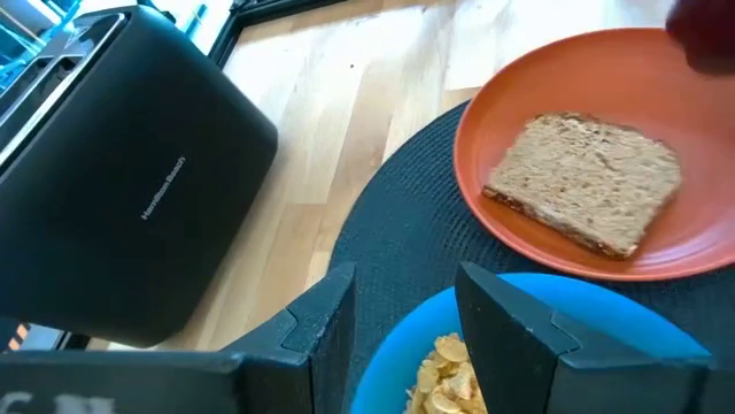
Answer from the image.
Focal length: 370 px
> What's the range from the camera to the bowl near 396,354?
8.0 inches
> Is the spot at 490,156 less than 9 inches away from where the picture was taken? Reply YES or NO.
NO
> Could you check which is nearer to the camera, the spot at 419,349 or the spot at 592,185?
The spot at 419,349
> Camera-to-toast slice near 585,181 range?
9.7 inches
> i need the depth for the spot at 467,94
13.5 inches
